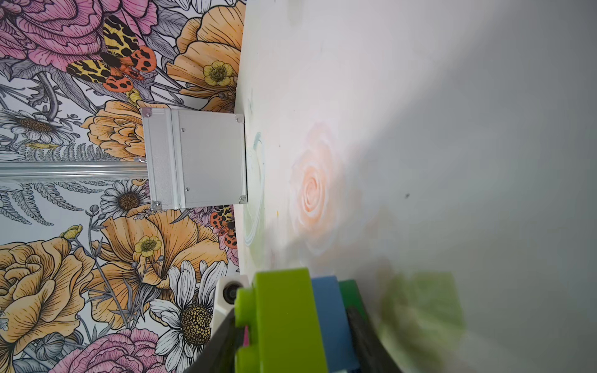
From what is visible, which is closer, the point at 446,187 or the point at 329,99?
the point at 446,187

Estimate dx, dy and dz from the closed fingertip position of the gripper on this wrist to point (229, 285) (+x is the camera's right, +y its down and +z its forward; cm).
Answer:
(-6.9, 4.1, 13.0)

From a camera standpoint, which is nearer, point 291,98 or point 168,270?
point 291,98

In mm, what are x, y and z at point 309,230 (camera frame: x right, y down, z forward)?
(13, 26, 166)

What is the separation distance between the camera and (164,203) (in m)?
0.375

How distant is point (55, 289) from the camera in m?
0.535

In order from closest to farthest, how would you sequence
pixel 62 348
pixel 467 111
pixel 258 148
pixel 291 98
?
pixel 467 111
pixel 291 98
pixel 258 148
pixel 62 348

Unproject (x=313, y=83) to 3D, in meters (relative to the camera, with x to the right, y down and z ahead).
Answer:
(0.014, -0.073, 0.147)

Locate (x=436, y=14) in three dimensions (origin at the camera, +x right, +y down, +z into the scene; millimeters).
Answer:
(47, -55, 68)

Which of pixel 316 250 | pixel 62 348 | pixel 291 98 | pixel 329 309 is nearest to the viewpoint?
pixel 329 309

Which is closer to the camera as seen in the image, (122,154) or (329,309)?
(329,309)

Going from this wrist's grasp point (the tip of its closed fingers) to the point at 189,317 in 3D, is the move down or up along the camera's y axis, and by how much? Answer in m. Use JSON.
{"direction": "down", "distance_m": 0.291}

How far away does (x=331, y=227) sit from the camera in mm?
134

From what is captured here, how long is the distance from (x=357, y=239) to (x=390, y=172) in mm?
39

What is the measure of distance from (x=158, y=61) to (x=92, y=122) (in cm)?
25.1

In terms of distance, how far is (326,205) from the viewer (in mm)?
139

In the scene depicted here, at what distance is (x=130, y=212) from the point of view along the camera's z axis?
63.9cm

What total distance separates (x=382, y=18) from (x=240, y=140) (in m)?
0.347

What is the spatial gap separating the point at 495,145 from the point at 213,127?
0.400 metres

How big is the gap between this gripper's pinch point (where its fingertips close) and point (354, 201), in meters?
0.059

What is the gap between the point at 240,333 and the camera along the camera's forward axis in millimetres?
87

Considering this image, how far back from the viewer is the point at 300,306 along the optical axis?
80mm

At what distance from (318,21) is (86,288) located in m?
0.784

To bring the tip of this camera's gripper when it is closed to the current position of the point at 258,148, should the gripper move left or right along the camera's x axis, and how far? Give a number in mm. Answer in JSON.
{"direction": "left", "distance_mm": 52}

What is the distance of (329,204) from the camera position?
13.5cm

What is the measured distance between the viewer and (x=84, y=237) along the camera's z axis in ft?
1.918

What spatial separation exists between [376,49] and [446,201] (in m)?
0.067
